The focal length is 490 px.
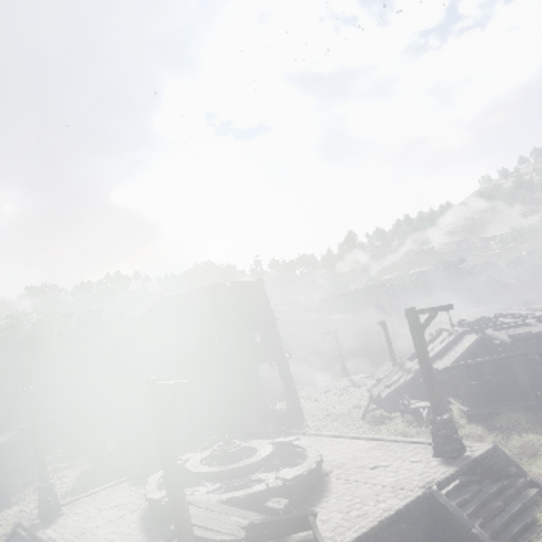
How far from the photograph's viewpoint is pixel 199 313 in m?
30.9

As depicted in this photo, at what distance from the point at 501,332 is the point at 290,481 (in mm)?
18546

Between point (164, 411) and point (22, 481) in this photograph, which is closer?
point (164, 411)

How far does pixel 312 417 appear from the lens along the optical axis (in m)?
32.2

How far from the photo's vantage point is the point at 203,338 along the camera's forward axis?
30.6 metres

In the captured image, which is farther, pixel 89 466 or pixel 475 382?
pixel 475 382

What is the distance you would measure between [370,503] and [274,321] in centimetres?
1954

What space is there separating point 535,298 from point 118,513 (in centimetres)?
6810

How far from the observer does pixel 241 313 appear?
3332 cm

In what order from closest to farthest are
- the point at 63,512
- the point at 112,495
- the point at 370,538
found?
the point at 370,538 → the point at 63,512 → the point at 112,495

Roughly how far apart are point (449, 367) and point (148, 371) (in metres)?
18.3

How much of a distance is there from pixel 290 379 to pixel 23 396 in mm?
18733

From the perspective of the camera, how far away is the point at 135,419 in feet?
120

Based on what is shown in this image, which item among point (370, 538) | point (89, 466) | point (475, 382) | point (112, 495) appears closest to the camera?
point (370, 538)

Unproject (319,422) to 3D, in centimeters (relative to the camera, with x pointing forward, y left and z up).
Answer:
(3075, -264, -935)

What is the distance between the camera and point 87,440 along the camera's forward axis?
107 feet

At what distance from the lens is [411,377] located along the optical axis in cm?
3110

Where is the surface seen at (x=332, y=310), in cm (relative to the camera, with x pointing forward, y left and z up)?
(7711, -844, -638)

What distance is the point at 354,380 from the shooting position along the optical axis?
46.3m

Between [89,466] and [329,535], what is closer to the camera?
[329,535]

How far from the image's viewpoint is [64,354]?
125ft

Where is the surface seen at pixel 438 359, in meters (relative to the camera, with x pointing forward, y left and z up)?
(31.23, -9.55, -5.39)

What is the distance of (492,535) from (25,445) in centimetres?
3693
